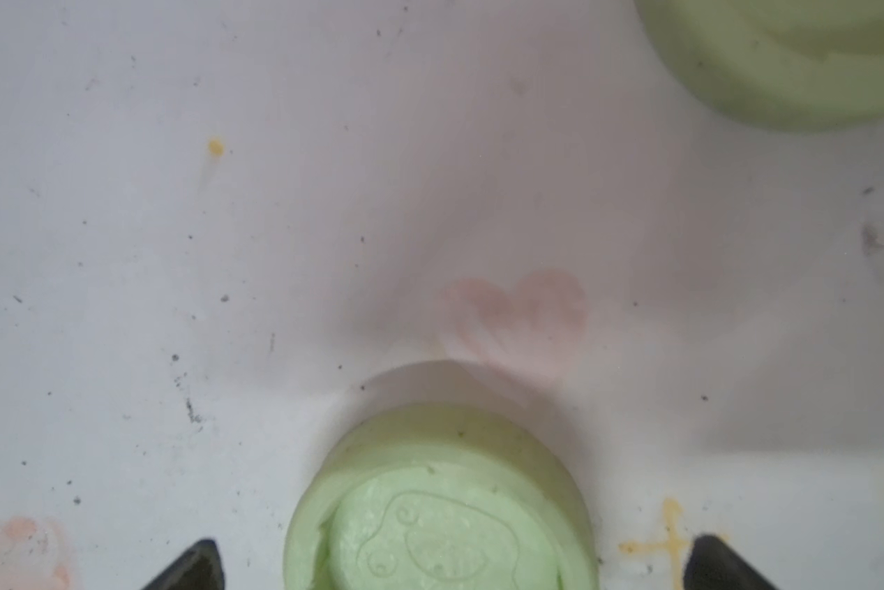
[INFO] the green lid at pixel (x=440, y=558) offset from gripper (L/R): left: 4 millimetres
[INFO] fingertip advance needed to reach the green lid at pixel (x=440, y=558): 19 millimetres
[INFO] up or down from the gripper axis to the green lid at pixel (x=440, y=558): down
